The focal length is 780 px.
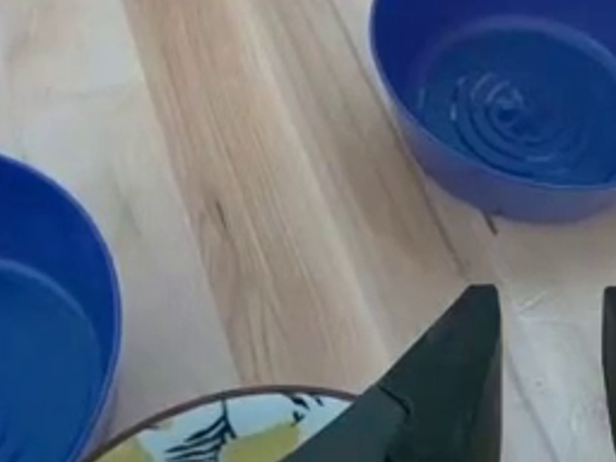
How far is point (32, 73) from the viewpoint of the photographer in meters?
0.296

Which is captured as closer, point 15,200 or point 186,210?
point 15,200

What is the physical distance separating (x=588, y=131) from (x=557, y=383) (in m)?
0.096

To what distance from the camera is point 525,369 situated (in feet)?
0.770

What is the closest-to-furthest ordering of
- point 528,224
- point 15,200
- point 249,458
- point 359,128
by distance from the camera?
point 249,458 → point 15,200 → point 528,224 → point 359,128

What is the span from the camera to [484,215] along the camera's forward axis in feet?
0.853

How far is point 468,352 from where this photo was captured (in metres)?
0.083

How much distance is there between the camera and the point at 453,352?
3.26 inches

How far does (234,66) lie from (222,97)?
0.048ft

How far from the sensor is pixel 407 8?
0.267m

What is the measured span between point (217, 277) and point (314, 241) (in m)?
0.031

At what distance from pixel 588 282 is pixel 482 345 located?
0.178 meters

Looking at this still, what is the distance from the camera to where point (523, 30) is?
292 mm

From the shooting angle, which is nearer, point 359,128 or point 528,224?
point 528,224

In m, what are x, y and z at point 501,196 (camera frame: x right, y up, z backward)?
(0.060, 0.011, -0.236)

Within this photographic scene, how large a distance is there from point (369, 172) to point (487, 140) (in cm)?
4.4

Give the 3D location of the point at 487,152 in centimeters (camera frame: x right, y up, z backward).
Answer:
(6.4, 2.8, -27.1)

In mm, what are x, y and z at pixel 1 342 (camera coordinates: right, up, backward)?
(-84, -31, -247)

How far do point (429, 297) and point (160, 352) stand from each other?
0.267ft

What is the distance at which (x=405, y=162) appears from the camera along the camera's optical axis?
0.272 metres

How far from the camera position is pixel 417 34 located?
276mm

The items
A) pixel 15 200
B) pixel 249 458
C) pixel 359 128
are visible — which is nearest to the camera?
pixel 249 458
